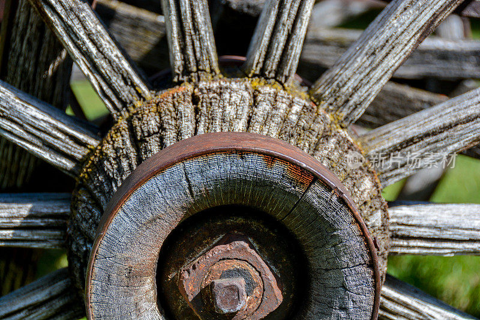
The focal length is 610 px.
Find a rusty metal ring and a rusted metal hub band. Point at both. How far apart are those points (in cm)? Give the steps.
Rusty metal ring: at (227, 146), depth ≈ 36.5 cm
Rusted metal hub band: at (232, 185), depth ≈ 37.6 cm
Offset across the image ≈ 2.4 cm
Depth offset = 37.6 - 36.5 = 1.1 cm
Straight-line distance = √(offset across the image² + depth offset²) = √(2.4² + 1.1²) = 2.6 cm
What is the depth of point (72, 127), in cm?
43.8
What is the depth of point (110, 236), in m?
0.373
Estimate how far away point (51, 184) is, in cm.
51.2
